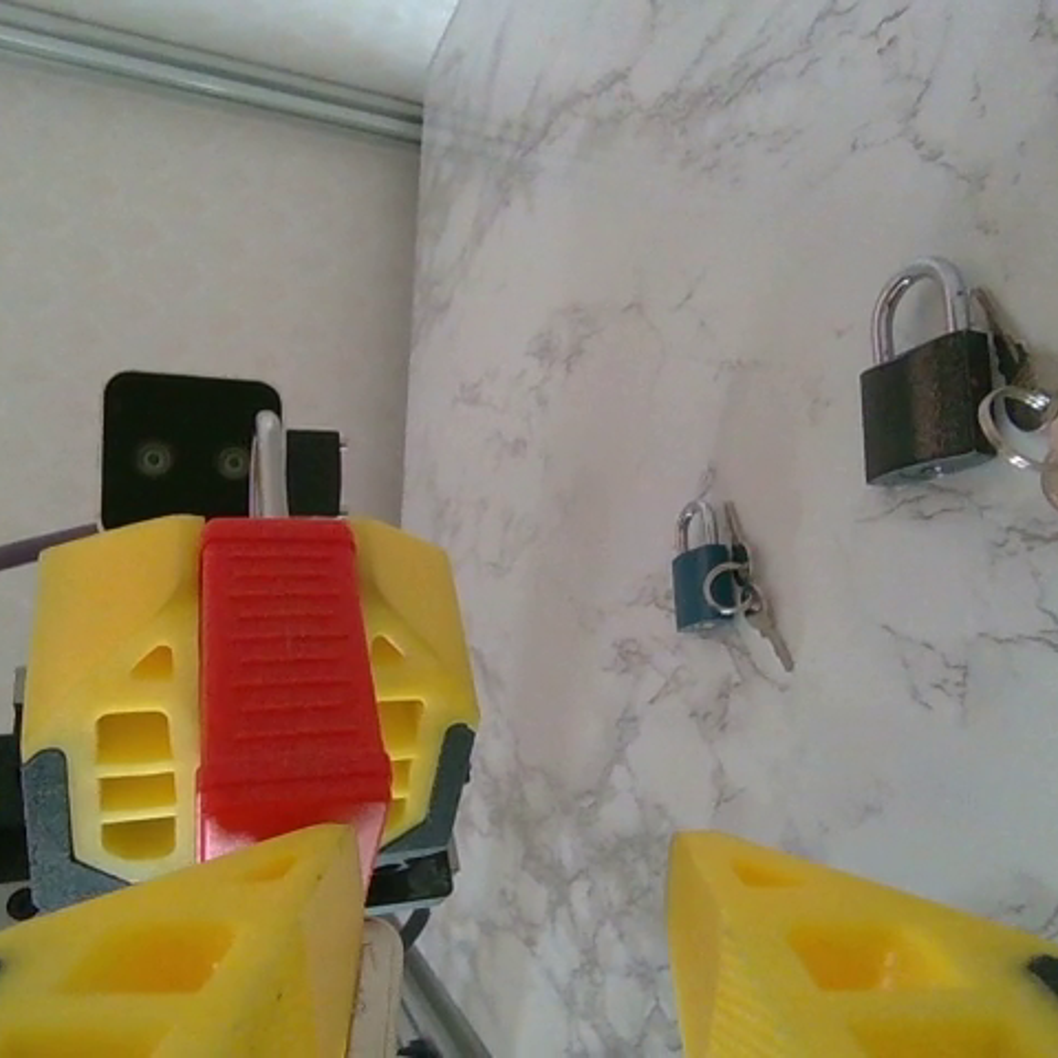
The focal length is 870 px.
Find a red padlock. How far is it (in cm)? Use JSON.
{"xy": [272, 664], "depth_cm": 10.2}
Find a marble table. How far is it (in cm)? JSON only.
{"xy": [686, 221], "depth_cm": 31.9}
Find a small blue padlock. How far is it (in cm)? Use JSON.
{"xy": [706, 578], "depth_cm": 27.1}
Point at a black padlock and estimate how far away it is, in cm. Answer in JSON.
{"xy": [933, 395], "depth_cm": 18.8}
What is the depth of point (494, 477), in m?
0.51
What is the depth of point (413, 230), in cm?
83.2
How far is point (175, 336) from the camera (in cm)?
74.8
